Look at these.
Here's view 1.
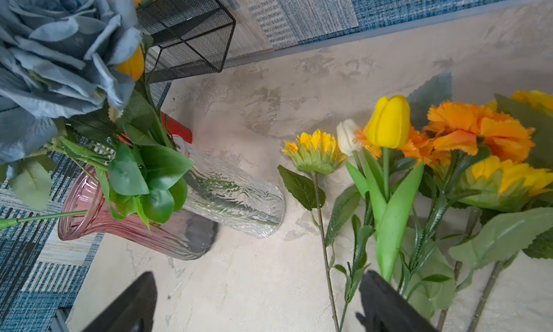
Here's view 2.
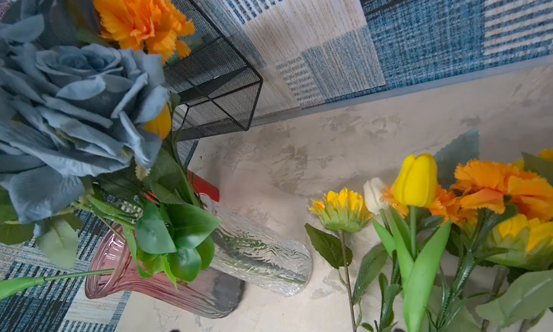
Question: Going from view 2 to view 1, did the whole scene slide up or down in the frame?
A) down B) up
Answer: B)

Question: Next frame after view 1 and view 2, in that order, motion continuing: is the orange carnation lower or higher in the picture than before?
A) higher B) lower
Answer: B)

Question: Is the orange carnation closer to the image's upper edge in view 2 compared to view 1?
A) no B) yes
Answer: A)

